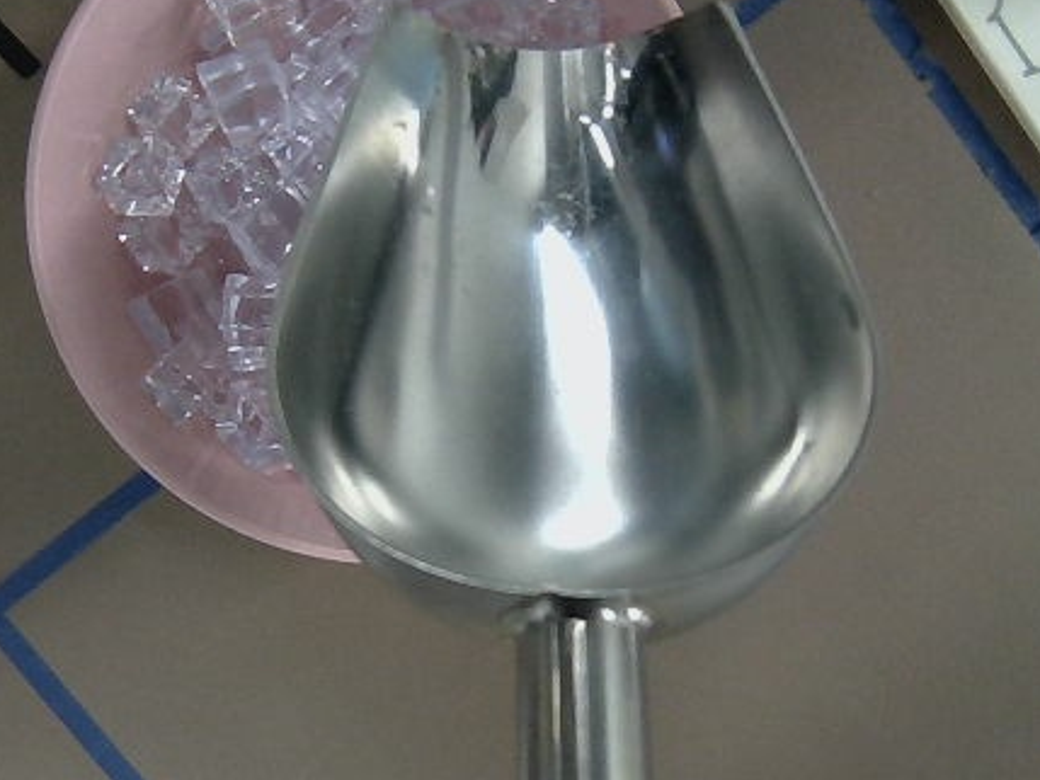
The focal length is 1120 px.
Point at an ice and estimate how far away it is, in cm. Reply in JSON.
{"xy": [141, 165], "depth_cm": 32.9}
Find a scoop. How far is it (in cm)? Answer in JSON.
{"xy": [573, 352], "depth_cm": 14.8}
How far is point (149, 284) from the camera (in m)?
0.35
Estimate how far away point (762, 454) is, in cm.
14.4
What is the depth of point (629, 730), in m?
0.13
